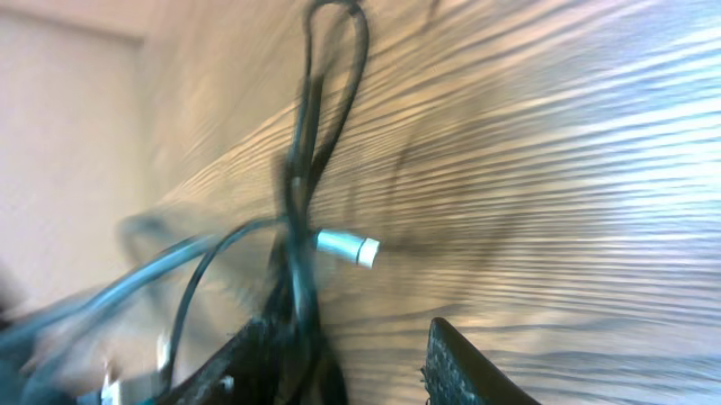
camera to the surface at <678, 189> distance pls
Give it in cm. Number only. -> 12.3
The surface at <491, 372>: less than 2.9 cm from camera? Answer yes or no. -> no
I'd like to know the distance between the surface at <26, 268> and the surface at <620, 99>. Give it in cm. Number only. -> 95.5
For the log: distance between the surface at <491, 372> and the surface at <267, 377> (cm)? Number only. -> 4.7
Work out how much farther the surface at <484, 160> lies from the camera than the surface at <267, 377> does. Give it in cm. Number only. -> 10.0
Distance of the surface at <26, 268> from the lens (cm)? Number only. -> 70.8
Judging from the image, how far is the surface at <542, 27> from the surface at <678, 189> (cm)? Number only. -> 8.3
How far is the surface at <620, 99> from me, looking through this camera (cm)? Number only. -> 13.5
